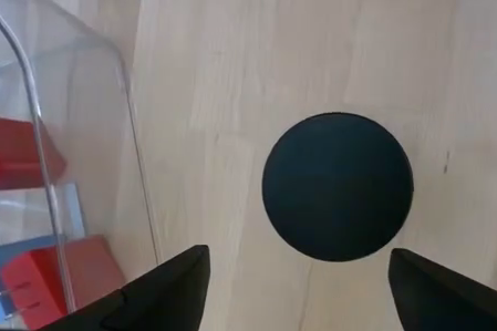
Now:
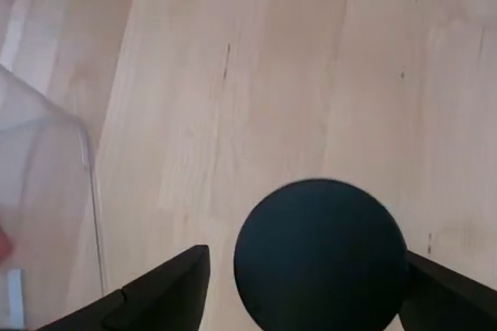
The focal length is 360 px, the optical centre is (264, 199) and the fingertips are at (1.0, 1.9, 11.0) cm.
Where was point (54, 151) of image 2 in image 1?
[92, 72]
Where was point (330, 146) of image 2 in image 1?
[356, 67]
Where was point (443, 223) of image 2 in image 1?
[462, 142]
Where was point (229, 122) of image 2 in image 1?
[256, 42]
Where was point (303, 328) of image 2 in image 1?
[323, 247]
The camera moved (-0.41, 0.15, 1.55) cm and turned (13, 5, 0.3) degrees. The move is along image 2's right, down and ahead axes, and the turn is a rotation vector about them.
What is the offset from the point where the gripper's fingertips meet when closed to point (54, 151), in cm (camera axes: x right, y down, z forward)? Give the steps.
Match in image 1: (92, 72)
Lens distortion: small
Without the rotation = (92, 72) rotated by (-13, -5, -0.3) degrees = (62, 156)
Parallax in x = 62 - 54 = 8 px, too small to triangulate
Estimated depth ≈ 23.1 cm
Right of the camera ≈ -13.6 cm
Down from the camera ≈ -3.2 cm
From the fingertips = (right, down, depth) - fingertips = (-13.6, -3.2, 23.1) - (1.0, 1.9, 11.0) = (-14.6, -5.1, 12.1) cm
Between the fingers? no
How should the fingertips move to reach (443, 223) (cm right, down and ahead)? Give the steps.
Match in image 1: (462, 142)
Lens distortion: small
Without the rotation = (462, 142) rotated by (-13, -5, -0.3) degrees = (421, 224)
Parallax in x = 421 - 443 = -22 px
Pixels from centre = 421 - 264 = 157 px
Depth = (focal length · move right - pixels from centre · move ahead) / parallax = (360 · (-0.41) - 157 · 1.55) / (-22) = (-147.6 - 243.35) / (-22) = -390.95 / (-22) = 17.8 cm
Right of the camera = (x - centre x) · depth / focal length = (443 - 264) · 17.8 / 360 = 8.9 cm
Down from the camera = (y - centre y) · depth / focal length = (223 - 199) · 17.8 / 360 = 1.2 cm
From the fingertips = (right, down, depth) - fingertips = (8.9, 1.2, 17.8) - (1.0, 1.9, 11.0) = (7.9, -0.7, 6.8) cm
Between the fingers? no
